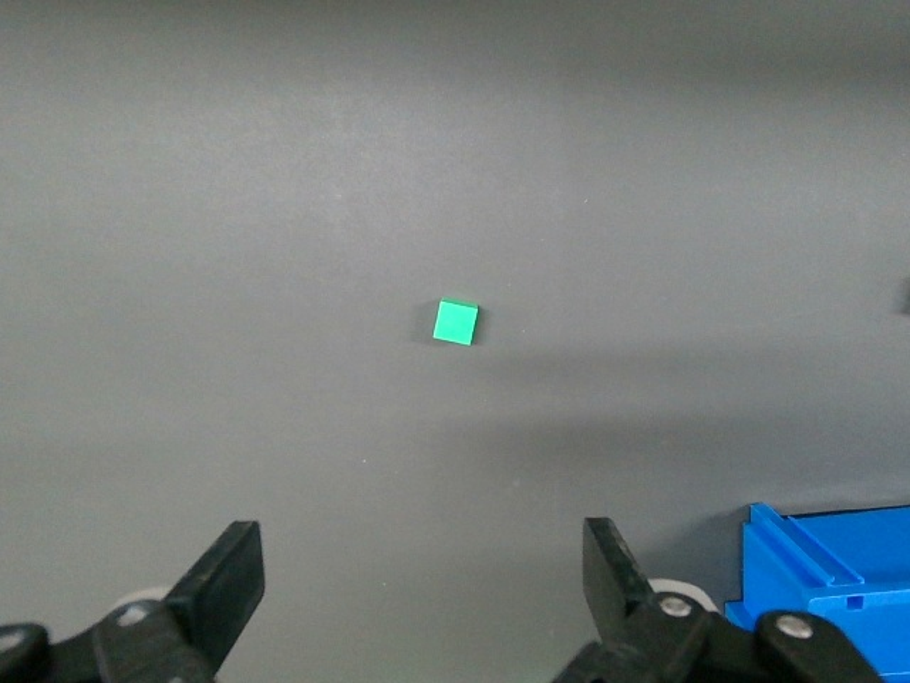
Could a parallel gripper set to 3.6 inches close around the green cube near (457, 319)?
Yes
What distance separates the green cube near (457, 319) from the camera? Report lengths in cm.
52.8 centimeters
